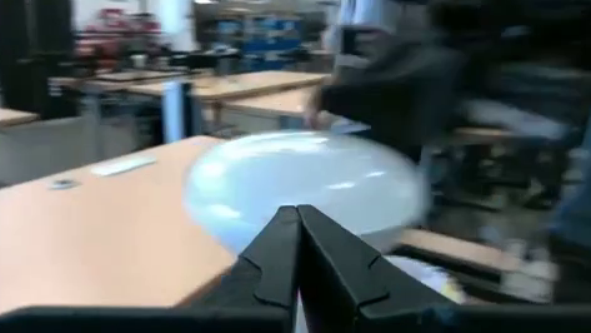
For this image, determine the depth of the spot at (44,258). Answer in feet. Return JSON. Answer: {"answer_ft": 2.3}
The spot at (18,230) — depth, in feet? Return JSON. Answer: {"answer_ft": 2.6}
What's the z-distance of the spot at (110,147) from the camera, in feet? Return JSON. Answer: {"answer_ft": 11.2}
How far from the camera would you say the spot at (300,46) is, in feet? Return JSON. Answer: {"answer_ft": 16.7}
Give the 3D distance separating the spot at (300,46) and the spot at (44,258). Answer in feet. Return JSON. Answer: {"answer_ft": 15.5}
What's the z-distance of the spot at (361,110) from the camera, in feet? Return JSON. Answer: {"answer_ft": 0.8}
